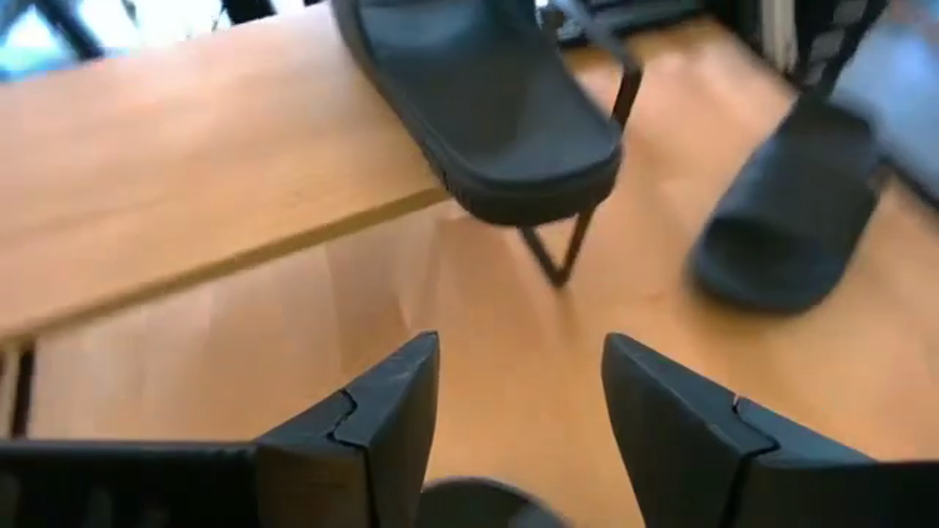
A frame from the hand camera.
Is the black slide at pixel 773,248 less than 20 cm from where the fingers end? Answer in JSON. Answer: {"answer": false}
